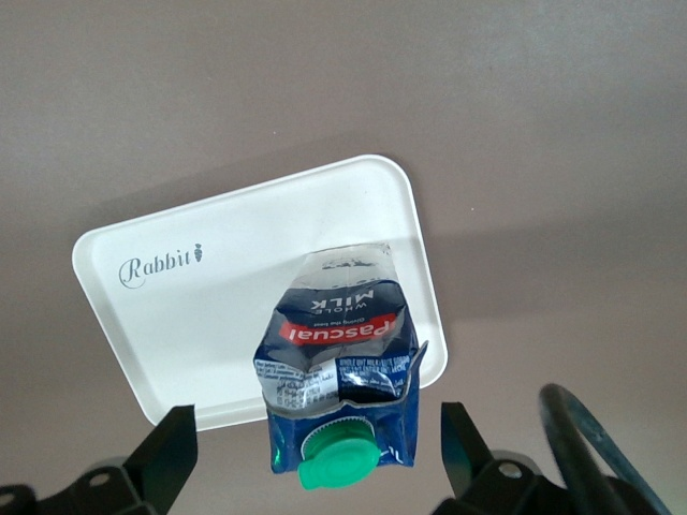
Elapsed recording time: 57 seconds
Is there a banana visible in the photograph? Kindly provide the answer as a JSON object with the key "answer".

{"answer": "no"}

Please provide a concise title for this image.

Milk Carton Resting on a Tray

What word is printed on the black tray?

"Rabbit", though the tray is white.

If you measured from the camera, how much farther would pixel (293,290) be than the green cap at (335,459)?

Estimated 87 millimetres.

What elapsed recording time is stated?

The stated elapsed recording time is 57 seconds.

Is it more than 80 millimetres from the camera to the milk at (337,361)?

Yes.

